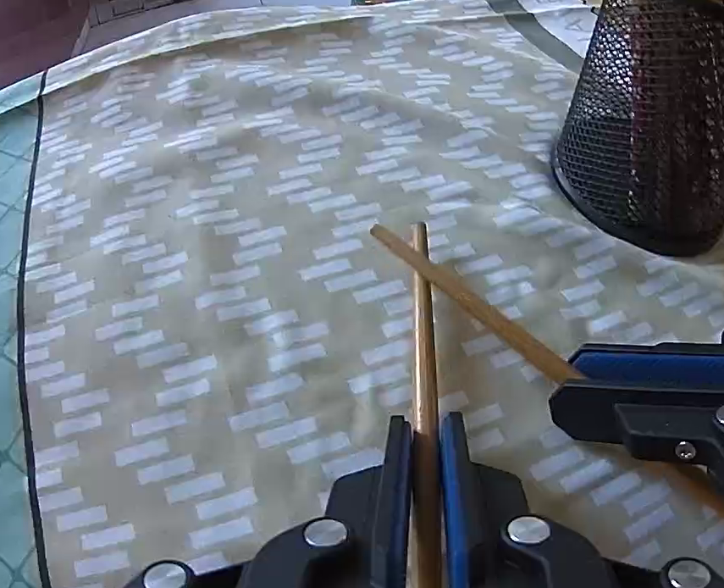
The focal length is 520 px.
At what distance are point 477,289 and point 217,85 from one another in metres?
0.15

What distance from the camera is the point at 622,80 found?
0.14 m

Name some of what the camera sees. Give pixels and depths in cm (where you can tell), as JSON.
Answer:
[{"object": "black wire-mesh cup", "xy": [688, 123]}, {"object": "patterned yellow tablecloth", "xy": [214, 222], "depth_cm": 17.5}]

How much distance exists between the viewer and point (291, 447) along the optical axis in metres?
0.13

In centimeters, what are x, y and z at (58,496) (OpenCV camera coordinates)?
(-8.5, 5.4, 11.8)

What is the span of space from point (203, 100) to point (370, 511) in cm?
19.5

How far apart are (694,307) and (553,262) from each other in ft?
0.18

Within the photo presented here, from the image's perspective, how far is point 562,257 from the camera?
16.7 centimetres

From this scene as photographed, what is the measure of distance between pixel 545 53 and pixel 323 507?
0.26 meters

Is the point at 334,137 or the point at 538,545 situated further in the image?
the point at 334,137

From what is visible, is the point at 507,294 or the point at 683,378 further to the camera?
the point at 507,294

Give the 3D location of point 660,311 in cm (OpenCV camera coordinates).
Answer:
(10.0, 0.6, 15.5)

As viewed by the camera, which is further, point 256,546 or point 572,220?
point 572,220

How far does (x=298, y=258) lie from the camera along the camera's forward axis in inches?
6.55

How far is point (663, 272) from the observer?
0.533 feet

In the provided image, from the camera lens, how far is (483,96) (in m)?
0.23

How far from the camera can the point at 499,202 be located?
0.18 m

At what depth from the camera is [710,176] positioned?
0.478ft
